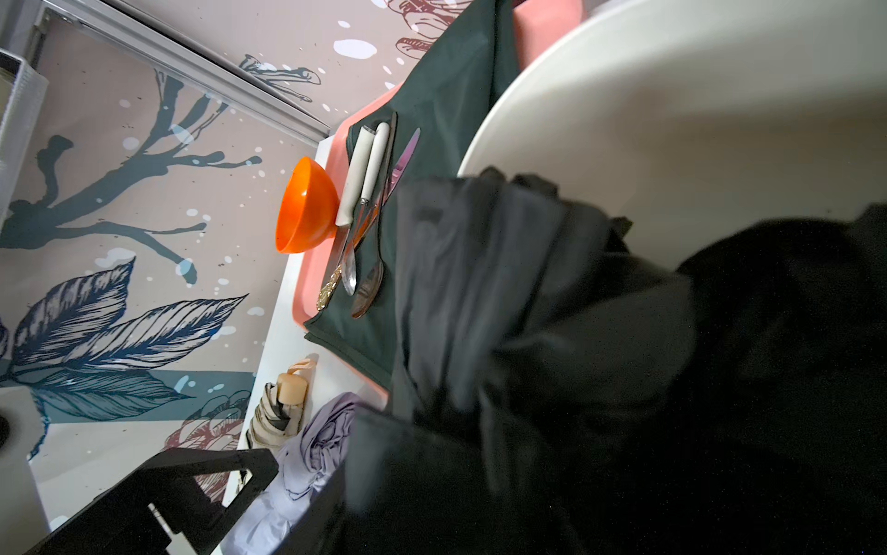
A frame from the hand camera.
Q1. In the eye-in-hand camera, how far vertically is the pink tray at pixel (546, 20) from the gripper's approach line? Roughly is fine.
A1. 0.13 m up.

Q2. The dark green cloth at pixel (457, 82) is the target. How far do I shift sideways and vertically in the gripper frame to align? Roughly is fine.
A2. 0.01 m right and 0.10 m up.

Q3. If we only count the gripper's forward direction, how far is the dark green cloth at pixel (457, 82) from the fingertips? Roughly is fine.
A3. 0.21 m.

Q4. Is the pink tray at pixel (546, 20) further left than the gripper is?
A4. No.

